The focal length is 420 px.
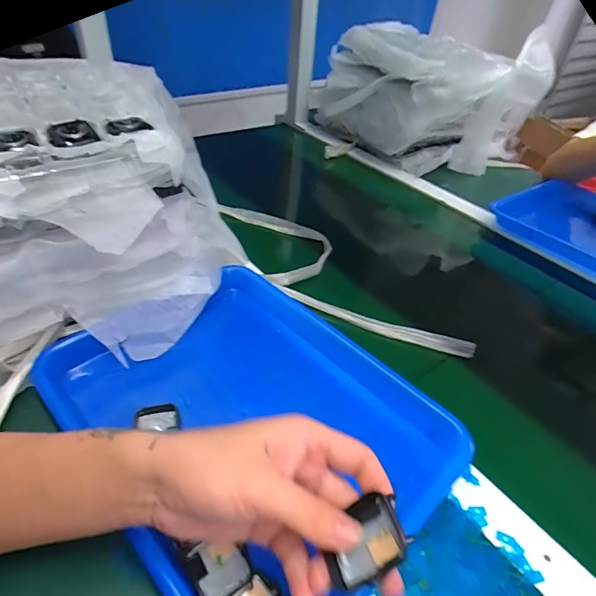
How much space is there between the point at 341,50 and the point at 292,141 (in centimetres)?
24.8

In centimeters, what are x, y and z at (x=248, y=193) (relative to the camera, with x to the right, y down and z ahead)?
(-13.4, -28.4, 113.2)

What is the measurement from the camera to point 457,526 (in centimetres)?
32.1

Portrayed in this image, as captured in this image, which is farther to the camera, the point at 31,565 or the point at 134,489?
the point at 31,565

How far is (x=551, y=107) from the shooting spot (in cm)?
237.3

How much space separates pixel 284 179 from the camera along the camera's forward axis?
1.091 meters

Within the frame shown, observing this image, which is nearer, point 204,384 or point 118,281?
point 118,281

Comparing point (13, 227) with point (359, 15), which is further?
point (359, 15)

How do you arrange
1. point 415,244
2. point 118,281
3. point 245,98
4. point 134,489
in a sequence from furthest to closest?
point 245,98 > point 415,244 > point 118,281 > point 134,489

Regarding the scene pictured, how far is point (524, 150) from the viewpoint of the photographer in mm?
2267

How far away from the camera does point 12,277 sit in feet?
1.189

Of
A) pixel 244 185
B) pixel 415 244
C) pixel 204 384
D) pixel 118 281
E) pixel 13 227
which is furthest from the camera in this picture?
pixel 244 185

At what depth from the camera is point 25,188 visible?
349mm

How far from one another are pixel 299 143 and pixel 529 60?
47.6 centimetres

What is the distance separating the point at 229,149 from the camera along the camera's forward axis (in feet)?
3.426

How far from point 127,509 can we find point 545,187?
76.0cm

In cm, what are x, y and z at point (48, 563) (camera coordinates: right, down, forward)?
(-17.1, 18.2, 28.5)

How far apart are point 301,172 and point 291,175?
29mm

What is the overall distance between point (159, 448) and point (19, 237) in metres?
0.250

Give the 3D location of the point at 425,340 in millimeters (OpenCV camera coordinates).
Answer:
(145, 48, 472)

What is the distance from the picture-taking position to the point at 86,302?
42.4 cm

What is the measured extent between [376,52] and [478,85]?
0.635 feet

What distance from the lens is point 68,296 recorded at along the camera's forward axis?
1.351ft
